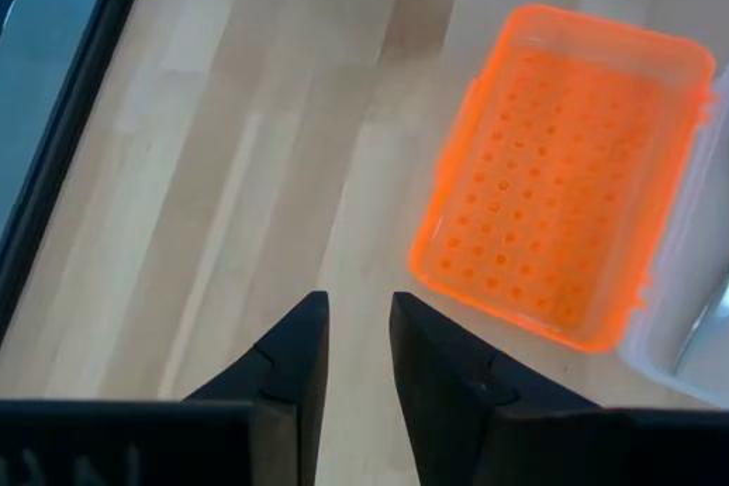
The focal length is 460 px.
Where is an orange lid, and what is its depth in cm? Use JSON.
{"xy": [560, 166], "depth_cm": 31.8}
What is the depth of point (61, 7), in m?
1.612
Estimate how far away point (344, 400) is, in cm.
31.5
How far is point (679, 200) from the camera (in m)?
0.301
